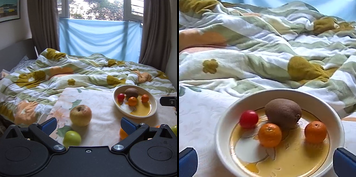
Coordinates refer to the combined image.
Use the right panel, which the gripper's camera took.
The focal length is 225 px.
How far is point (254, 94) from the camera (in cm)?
39.4
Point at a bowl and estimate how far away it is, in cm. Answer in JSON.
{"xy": [336, 123], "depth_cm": 33.5}
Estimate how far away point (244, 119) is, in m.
0.36
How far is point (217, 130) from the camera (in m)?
0.33
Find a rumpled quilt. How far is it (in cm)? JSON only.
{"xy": [260, 48], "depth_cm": 90.3}
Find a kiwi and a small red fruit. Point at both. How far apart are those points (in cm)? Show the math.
Kiwi: pixel (283, 113), depth: about 34.3 cm
Small red fruit: pixel (248, 119), depth: about 36.0 cm
Difference across the image: about 5.5 cm
Depth difference = 36.0 - 34.3 = 1.7 cm
Total distance = sqrt(difference across the image^2 + depth difference^2) = sqrt(5.5^2 + 1.7^2) = 5.8 cm
